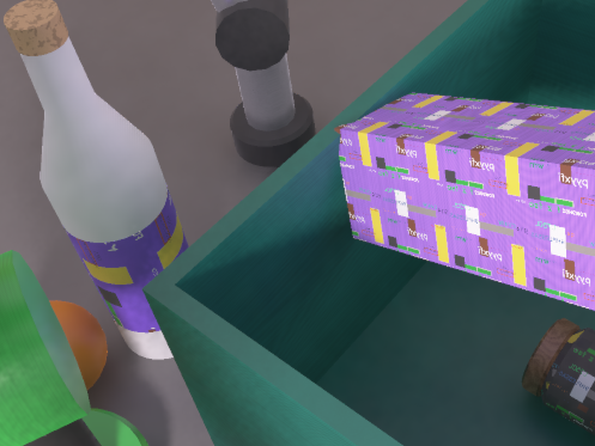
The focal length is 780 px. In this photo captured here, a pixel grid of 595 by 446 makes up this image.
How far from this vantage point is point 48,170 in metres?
0.492

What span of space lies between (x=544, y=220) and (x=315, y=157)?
138 millimetres

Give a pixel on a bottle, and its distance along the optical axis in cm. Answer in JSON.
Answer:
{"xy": [99, 177], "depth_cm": 48.5}

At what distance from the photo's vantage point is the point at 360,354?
1.994ft

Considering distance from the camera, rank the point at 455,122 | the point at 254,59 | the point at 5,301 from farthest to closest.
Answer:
the point at 254,59 → the point at 455,122 → the point at 5,301

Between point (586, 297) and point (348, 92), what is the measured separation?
1.618 ft

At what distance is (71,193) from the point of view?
489mm

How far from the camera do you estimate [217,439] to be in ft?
1.697

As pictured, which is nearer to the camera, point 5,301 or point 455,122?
point 5,301

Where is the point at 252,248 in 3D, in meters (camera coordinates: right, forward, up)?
(-0.026, 0.439, -0.014)

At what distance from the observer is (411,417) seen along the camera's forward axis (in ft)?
1.861

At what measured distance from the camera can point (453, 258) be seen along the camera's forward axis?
427mm

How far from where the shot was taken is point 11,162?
811 millimetres

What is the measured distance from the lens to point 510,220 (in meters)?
0.384

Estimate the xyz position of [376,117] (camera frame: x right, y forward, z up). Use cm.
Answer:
(4.7, 46.3, 6.3)

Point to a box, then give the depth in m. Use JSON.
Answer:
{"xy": [533, 199], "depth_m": 0.368}

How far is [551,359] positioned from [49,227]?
47.2 cm

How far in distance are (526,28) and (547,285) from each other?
0.286m
